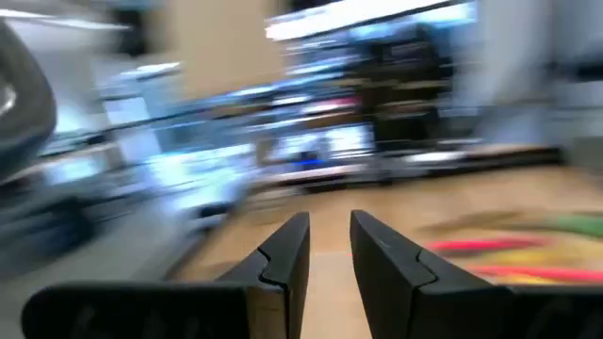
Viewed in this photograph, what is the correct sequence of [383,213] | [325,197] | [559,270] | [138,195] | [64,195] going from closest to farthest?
[559,270], [383,213], [325,197], [64,195], [138,195]

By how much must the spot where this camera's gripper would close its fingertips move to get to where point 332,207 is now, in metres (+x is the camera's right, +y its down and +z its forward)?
(0.053, 0.057, 0.565)

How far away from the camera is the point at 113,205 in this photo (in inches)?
141.76

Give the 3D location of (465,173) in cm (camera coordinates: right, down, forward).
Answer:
(37.6, 0.2, 70.3)

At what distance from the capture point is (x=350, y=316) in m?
0.36

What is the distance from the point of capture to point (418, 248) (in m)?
0.07

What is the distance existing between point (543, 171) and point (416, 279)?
74.9 cm

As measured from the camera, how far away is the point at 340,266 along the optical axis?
46.3cm

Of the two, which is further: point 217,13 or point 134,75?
point 134,75

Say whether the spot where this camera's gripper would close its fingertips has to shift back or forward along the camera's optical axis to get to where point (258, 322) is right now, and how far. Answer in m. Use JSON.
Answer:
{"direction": "back", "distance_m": 0.073}

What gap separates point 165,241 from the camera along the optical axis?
270.2 cm

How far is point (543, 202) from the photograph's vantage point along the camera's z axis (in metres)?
0.52

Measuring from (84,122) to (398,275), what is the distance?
429.6 centimetres

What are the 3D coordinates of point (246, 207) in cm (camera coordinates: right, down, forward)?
(-13.0, 7.8, 69.1)

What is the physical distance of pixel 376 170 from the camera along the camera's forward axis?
74.2 cm

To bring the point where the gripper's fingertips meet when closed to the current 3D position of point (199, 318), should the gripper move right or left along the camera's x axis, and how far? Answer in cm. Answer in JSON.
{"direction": "left", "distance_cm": 2.2}

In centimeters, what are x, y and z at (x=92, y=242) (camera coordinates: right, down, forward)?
(-208.8, 68.9, 299.1)

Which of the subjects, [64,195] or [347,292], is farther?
[64,195]

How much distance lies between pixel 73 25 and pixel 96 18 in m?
0.24

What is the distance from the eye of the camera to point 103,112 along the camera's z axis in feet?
11.64

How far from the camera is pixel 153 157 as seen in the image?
12.300ft

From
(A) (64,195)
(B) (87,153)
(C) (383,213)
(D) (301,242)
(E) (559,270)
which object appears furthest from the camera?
(B) (87,153)

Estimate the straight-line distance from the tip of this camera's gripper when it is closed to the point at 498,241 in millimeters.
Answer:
437

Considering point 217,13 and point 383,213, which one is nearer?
point 217,13

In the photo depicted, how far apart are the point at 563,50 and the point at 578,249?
0.45 m

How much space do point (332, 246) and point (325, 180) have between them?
288 mm

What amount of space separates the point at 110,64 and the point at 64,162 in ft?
4.01
